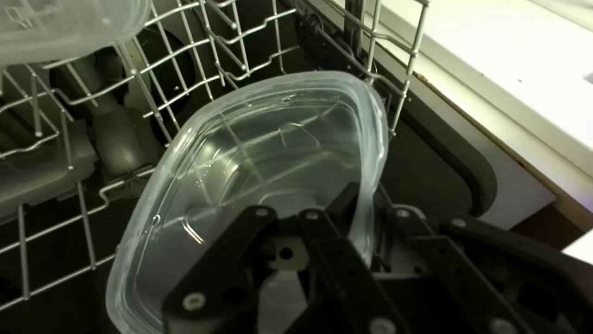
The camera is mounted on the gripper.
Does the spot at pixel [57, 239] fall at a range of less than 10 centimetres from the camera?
no

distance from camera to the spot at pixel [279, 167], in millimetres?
230

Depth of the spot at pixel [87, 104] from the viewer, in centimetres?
33.9

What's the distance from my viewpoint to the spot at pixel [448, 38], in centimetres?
36.3

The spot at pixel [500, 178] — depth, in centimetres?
28.6

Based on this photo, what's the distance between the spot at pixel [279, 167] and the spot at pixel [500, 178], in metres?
0.191

